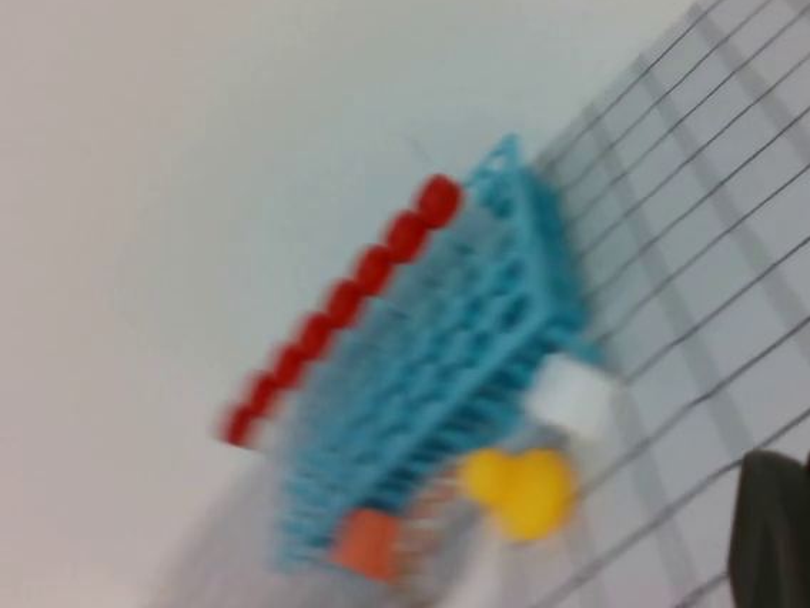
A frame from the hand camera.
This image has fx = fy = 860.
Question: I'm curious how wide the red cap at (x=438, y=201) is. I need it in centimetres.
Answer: 2.0

